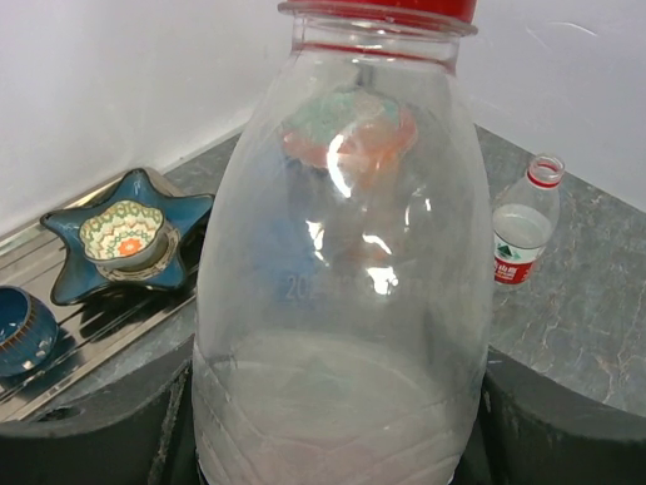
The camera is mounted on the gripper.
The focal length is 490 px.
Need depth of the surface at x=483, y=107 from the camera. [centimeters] 78.6 centimeters
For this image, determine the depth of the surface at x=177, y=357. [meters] 0.107 meters
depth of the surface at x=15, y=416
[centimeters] 48.5 centimeters
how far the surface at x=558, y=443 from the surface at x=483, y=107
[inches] 31.4 inches
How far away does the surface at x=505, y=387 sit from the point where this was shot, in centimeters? 8.7 centimeters
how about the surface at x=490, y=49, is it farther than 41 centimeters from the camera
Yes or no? yes
